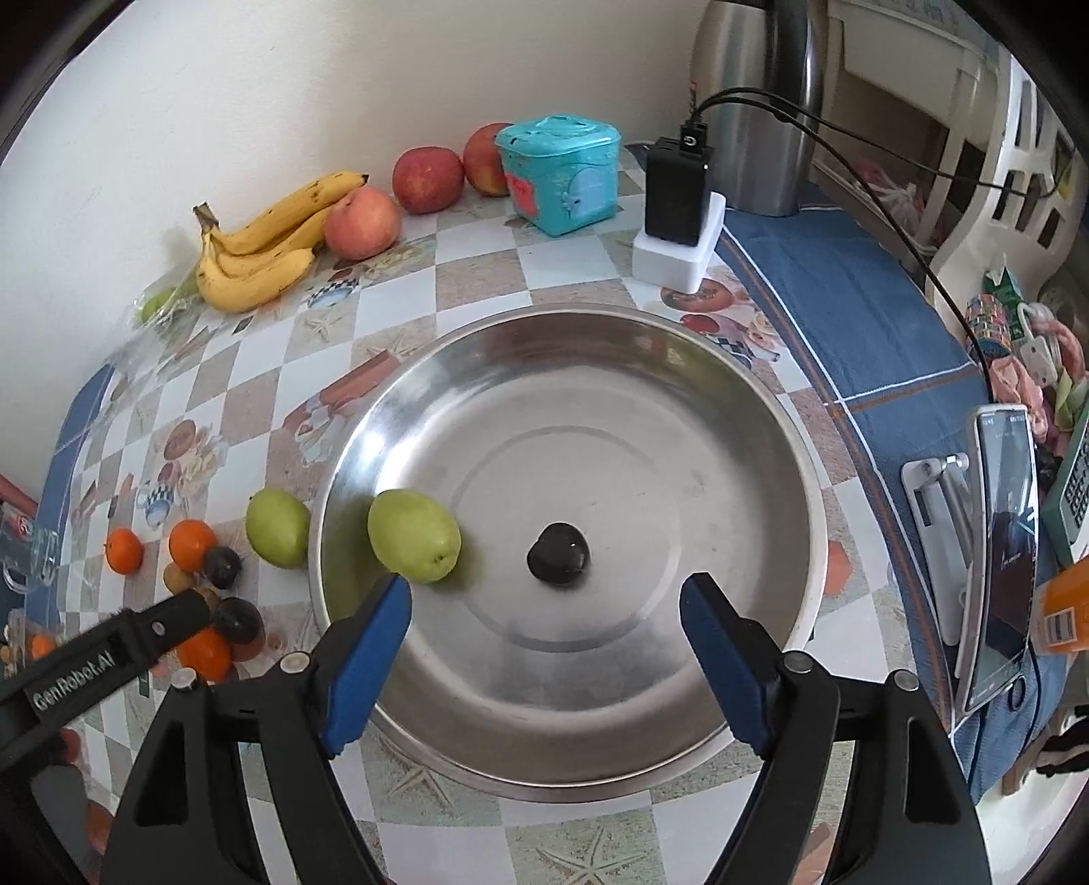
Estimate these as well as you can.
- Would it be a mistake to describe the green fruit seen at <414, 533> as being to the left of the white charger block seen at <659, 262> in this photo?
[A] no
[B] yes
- [A] no
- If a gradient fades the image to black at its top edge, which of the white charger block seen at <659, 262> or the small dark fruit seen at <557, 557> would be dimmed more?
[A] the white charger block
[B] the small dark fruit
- [A] the white charger block
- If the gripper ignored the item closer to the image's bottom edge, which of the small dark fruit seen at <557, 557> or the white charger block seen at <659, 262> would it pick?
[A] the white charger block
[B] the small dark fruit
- [A] the white charger block
